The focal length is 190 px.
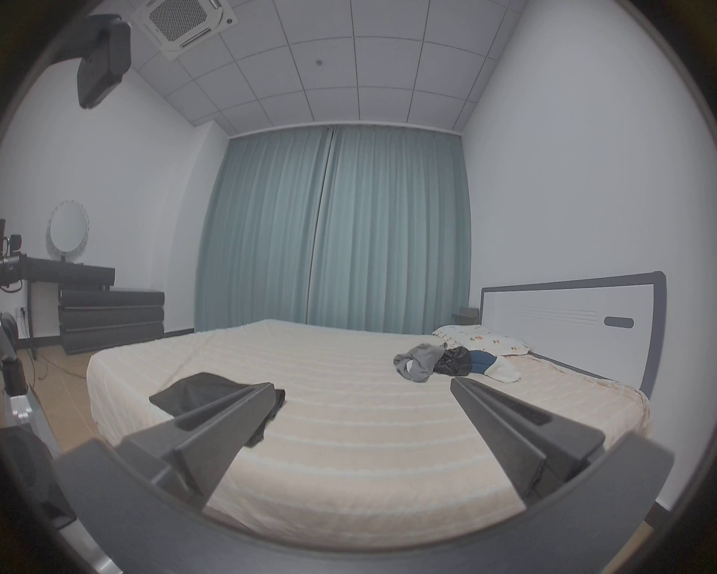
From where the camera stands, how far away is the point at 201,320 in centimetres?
205.5

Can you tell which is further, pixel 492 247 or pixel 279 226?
pixel 279 226

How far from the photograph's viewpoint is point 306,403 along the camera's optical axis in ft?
1.567

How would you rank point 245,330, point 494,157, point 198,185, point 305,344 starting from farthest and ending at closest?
point 198,185 → point 494,157 → point 245,330 → point 305,344

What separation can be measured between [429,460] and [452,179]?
2.492m

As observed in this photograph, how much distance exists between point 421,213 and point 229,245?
88.84 inches

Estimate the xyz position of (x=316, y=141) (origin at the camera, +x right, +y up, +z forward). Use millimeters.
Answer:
(-534, 1843, 2074)

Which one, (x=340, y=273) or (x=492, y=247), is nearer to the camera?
(x=492, y=247)

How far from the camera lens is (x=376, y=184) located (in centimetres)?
199.1

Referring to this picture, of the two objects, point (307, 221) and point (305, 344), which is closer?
point (305, 344)

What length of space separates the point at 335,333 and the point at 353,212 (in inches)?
50.24

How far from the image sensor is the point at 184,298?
1.909m

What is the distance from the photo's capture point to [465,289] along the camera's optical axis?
1.899 metres

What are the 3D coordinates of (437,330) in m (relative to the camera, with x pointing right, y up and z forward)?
(0.689, -0.373, 1.601)

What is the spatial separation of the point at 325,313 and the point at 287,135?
2403 millimetres

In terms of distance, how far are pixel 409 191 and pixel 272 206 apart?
157.3cm

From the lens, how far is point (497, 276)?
1.402 meters

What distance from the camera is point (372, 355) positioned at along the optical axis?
0.958 metres

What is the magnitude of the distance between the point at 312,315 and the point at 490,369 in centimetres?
162.7

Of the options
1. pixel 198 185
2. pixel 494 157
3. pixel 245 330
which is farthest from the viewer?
pixel 198 185

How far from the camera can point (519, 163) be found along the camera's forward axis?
1033mm

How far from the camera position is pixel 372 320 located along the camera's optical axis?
6.277 ft

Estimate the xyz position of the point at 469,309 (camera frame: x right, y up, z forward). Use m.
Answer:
(1.111, -0.215, 1.775)
